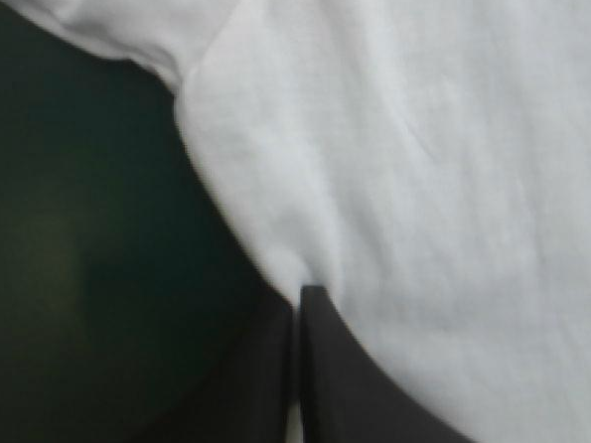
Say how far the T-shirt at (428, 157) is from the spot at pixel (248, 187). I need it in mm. Straight line: 41 mm.
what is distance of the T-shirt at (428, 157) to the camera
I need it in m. I'd estimate 0.110 m.
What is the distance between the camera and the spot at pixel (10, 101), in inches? Around 3.8 in.
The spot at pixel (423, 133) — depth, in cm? 10.9 cm or so.
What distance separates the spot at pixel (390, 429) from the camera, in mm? Depth: 65 mm.
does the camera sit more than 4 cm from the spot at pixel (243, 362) Yes
